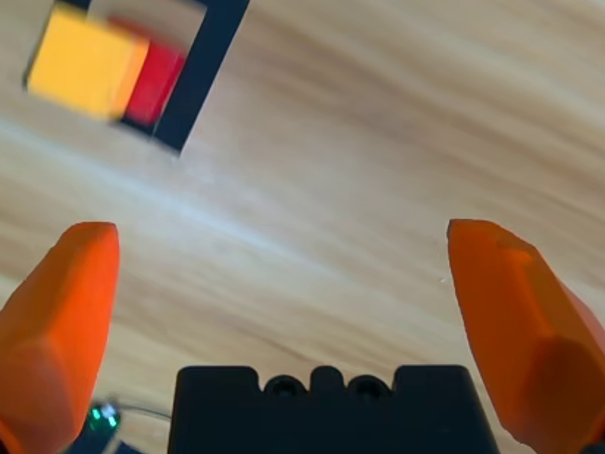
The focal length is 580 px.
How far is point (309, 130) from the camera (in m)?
0.347
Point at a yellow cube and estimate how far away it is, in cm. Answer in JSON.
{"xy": [90, 60], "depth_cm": 25.7}
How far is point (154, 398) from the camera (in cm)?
39.0
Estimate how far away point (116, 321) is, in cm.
37.6
